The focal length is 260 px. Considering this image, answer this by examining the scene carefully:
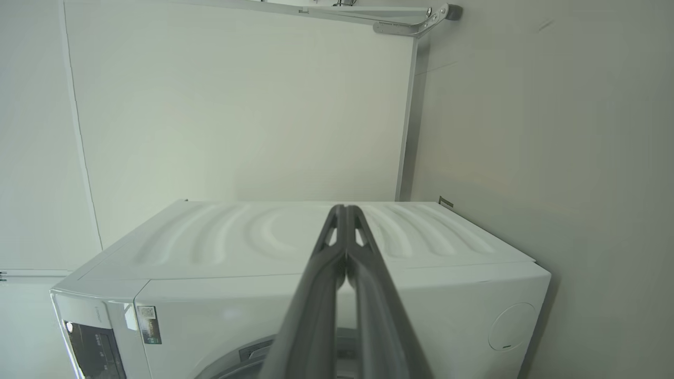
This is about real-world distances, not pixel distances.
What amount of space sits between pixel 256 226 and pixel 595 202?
599 millimetres

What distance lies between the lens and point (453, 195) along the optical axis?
29.87 inches

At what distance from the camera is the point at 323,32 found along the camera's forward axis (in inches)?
32.89

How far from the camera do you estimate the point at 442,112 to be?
0.829 meters

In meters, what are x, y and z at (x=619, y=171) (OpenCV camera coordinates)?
(0.417, -0.024, 0.363)

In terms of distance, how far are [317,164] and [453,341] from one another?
642 mm

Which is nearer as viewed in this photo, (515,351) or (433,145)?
(515,351)

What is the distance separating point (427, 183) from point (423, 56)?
0.480 metres

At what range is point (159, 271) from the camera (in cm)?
37.7

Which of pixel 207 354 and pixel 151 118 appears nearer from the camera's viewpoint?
pixel 207 354

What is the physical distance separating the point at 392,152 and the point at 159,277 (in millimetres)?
773

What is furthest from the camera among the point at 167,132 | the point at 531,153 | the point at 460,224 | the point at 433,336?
the point at 167,132

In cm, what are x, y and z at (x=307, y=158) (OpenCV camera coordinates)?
(-9.5, -10.0, 89.7)

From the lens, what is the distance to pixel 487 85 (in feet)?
2.077

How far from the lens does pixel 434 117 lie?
0.873 metres

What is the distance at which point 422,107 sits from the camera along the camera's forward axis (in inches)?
37.68

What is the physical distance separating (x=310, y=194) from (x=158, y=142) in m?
0.505

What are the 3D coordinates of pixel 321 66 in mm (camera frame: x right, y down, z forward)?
(-44, -399, 852)

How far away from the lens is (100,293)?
32.0cm

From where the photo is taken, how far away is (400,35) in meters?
0.873

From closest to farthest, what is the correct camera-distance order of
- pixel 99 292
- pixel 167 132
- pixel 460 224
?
1. pixel 99 292
2. pixel 460 224
3. pixel 167 132

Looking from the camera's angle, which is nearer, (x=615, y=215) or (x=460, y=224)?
(x=615, y=215)

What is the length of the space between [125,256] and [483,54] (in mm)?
877
